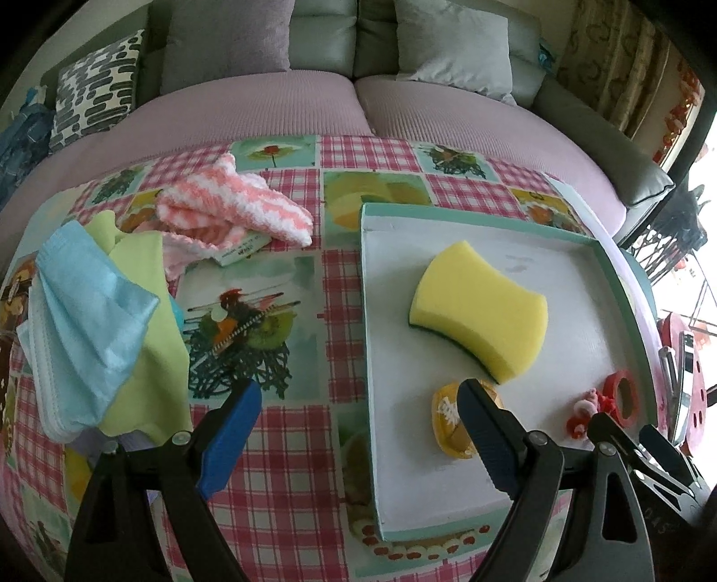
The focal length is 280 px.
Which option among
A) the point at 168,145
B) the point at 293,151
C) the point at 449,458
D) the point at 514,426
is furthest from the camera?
the point at 168,145

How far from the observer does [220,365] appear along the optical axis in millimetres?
166

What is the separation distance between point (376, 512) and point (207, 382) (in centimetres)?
13.1

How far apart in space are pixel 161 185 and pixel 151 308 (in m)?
0.287

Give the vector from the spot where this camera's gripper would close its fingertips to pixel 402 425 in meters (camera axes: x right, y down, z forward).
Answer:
(0.028, 0.037, 0.026)

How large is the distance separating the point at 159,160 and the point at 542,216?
1.748ft

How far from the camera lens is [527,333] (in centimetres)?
15.8

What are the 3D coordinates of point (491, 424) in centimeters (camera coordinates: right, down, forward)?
(4.5, 3.9, 7.9)

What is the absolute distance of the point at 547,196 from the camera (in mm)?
314

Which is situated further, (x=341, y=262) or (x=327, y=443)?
(x=341, y=262)

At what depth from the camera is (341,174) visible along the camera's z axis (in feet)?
0.906

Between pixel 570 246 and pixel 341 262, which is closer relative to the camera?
pixel 341 262

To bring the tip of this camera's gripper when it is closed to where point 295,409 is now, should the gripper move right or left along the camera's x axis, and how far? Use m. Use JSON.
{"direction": "left", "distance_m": 0.038}

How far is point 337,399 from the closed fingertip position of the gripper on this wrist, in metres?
0.042

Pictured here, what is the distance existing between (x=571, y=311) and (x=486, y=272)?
0.122m

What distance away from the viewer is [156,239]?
106 millimetres

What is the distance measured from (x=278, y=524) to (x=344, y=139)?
1.319ft

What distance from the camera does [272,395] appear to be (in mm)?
161

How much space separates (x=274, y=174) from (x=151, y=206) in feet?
0.495

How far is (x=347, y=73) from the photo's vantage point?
2.099ft

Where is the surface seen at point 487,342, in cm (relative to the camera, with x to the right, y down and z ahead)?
(8.0, 2.1, 15.5)

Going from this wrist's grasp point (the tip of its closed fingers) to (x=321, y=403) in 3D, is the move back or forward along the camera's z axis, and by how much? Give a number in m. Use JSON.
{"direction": "forward", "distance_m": 0.032}

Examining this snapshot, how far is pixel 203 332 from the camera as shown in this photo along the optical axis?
176mm

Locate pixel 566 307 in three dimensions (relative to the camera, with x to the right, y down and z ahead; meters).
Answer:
(0.202, -0.001, 0.210)

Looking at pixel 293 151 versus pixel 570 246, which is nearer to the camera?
pixel 570 246

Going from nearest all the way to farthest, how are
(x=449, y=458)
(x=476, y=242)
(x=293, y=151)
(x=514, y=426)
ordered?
(x=514, y=426)
(x=449, y=458)
(x=476, y=242)
(x=293, y=151)

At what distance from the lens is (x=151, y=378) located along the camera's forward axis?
104mm
